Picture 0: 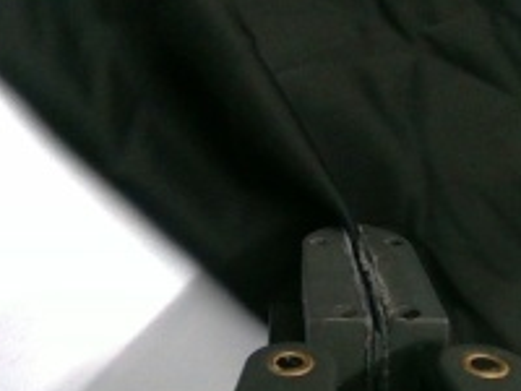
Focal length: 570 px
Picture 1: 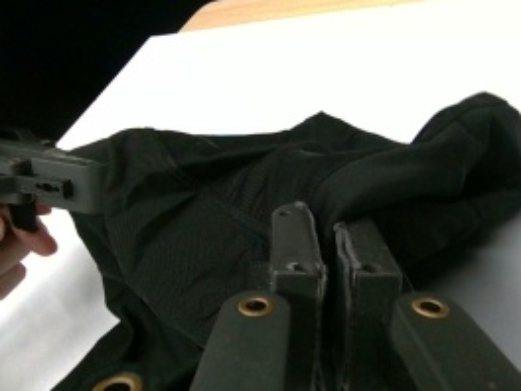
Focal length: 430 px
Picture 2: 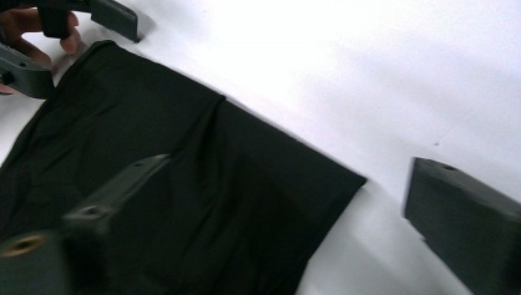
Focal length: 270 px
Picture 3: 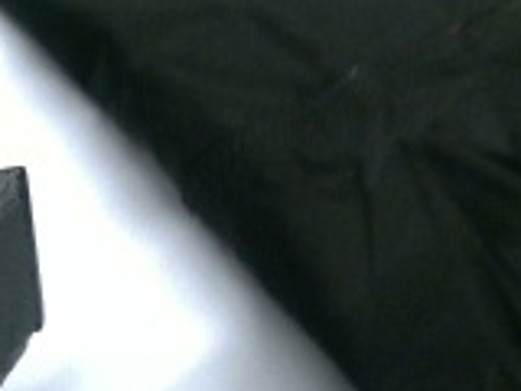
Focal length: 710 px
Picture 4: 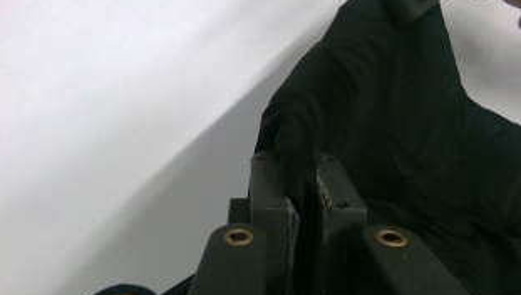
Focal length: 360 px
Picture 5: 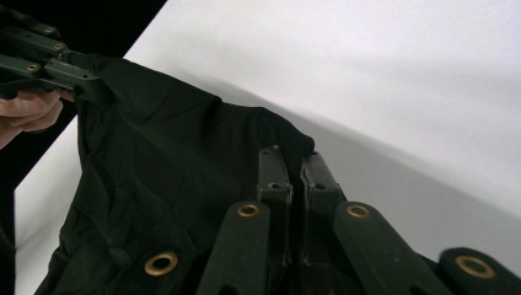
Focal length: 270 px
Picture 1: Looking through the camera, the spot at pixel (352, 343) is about 8 cm away.
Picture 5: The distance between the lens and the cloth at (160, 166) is 19 cm.
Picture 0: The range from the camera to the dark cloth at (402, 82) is 16 cm.
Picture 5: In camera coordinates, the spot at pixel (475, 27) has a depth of 14 cm.
